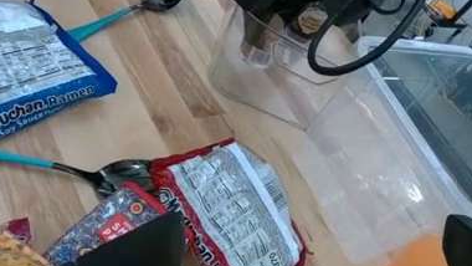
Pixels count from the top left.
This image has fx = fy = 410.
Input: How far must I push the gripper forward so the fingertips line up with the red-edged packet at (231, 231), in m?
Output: 0.163
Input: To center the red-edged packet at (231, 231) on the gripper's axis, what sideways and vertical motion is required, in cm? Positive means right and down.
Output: -4.5, 9.6
